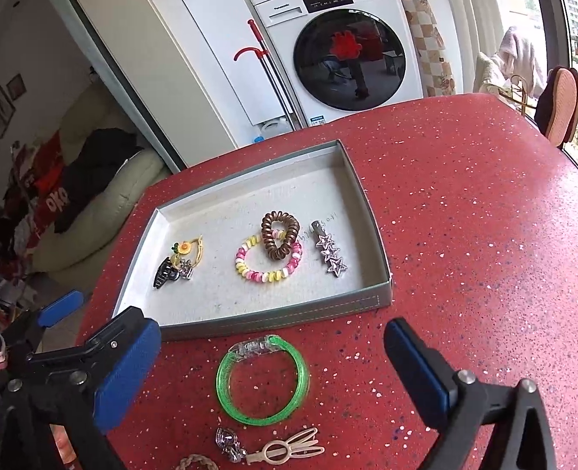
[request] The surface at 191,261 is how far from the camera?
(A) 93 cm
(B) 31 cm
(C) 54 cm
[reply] B
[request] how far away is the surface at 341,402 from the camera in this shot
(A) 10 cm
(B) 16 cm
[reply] B
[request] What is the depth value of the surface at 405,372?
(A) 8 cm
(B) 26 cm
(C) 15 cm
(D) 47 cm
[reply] A
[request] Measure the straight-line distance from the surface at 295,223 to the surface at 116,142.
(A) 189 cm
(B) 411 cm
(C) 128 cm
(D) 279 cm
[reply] C
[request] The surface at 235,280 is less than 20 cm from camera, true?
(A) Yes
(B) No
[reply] B
